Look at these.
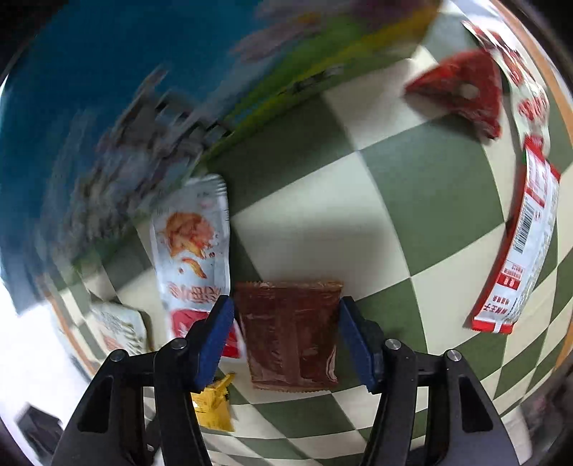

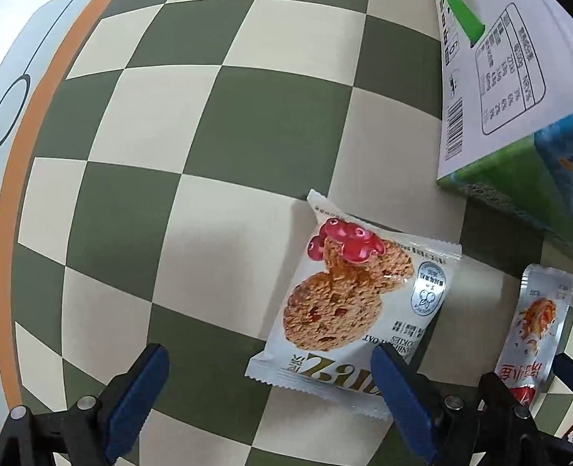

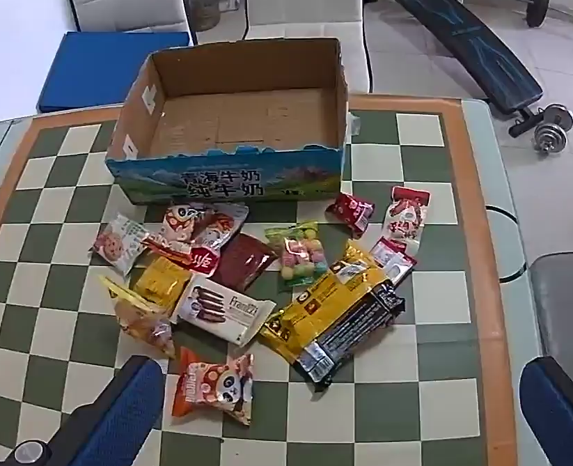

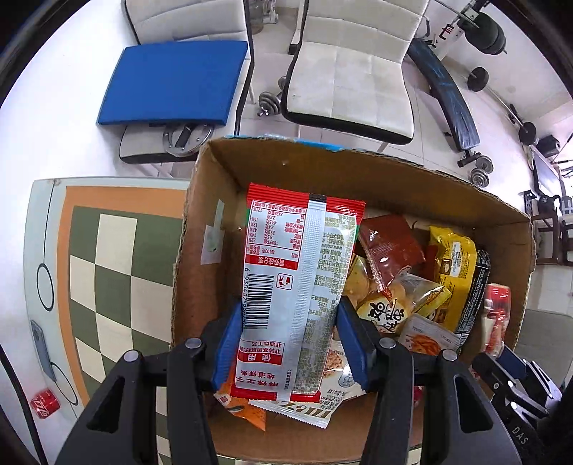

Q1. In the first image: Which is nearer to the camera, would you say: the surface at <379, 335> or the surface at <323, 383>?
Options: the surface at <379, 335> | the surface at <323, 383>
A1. the surface at <379, 335>

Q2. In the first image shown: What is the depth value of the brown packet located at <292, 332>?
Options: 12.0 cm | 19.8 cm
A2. 12.0 cm

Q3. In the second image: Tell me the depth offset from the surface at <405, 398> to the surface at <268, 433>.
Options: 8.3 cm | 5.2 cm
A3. 5.2 cm

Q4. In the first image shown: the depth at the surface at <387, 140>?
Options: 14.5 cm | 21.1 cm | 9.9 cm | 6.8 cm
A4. 9.9 cm

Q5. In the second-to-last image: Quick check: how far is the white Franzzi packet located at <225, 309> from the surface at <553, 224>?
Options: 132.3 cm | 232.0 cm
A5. 132.3 cm

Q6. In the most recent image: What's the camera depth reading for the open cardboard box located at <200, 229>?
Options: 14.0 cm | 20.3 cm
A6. 14.0 cm

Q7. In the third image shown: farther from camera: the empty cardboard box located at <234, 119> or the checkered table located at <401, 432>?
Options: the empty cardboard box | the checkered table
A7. the empty cardboard box

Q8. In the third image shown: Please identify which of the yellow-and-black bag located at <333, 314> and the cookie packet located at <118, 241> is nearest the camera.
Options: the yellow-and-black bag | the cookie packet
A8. the yellow-and-black bag

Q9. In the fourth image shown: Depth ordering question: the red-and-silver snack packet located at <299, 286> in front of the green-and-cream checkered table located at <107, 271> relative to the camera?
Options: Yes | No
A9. Yes

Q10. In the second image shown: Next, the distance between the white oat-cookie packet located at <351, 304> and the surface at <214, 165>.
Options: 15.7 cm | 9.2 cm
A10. 9.2 cm

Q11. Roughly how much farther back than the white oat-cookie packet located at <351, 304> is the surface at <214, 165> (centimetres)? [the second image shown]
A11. 2.3 cm

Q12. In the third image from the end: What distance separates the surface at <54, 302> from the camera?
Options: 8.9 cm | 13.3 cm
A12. 13.3 cm

